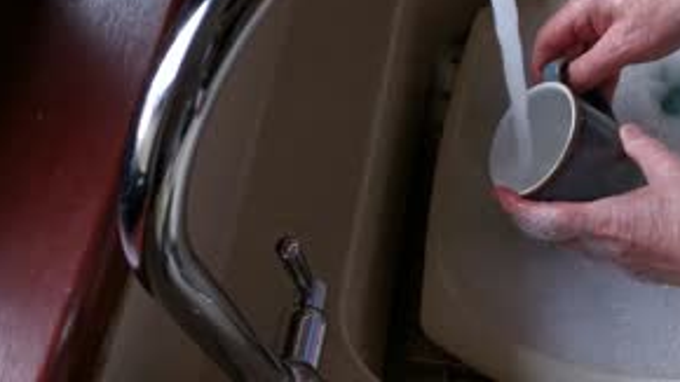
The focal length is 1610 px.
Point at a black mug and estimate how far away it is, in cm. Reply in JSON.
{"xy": [563, 146], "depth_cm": 110.2}
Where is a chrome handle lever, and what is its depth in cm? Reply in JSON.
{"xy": [306, 308], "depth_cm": 95.5}
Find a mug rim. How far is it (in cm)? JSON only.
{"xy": [561, 151], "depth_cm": 110.7}
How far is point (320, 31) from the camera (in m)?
1.237
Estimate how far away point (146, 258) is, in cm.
80.7
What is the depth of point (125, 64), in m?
0.956
